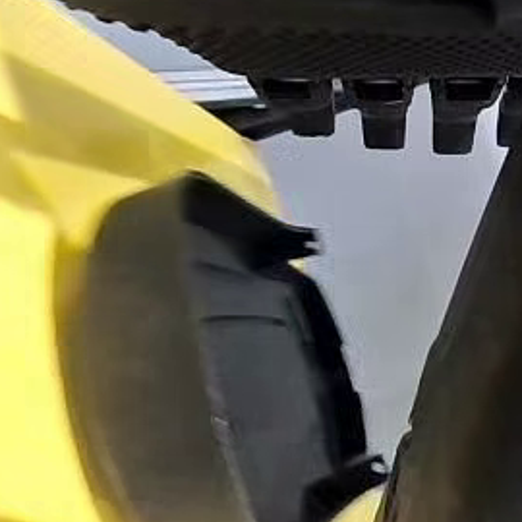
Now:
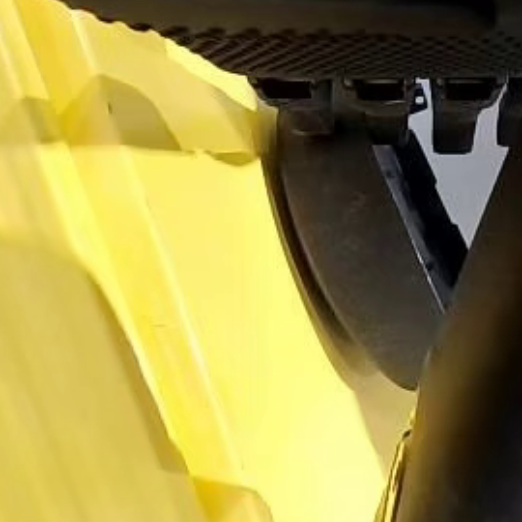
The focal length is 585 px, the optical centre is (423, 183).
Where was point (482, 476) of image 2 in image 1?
on the gripper
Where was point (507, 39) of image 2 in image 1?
on the gripper
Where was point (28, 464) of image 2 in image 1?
out of view
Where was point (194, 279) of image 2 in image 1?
out of view
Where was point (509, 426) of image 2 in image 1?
on the gripper
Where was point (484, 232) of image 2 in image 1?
on the gripper
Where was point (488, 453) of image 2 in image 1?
on the gripper
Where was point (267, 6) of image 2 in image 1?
on the gripper
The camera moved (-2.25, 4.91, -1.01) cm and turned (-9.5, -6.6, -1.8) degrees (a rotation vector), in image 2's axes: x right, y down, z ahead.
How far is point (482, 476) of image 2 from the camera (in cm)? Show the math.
Match in image 1: it moves with the camera, so can't triangulate
Estimated depth ≈ 6.9 cm
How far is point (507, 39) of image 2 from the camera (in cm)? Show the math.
Match in image 1: it moves with the camera, so can't triangulate
Estimated depth ≈ 7.0 cm
